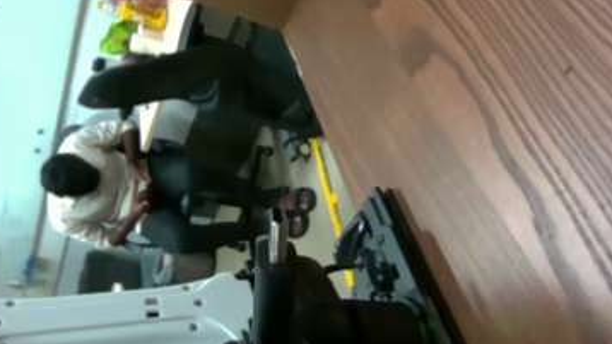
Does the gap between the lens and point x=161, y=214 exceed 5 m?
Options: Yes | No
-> No
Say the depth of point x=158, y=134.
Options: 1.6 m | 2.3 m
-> 2.3 m
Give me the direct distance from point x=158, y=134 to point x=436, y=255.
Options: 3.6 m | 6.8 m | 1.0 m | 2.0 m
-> 2.0 m
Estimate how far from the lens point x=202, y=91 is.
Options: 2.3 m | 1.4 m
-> 1.4 m
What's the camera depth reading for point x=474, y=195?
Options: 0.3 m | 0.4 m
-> 0.4 m
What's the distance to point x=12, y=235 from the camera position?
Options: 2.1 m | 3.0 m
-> 3.0 m
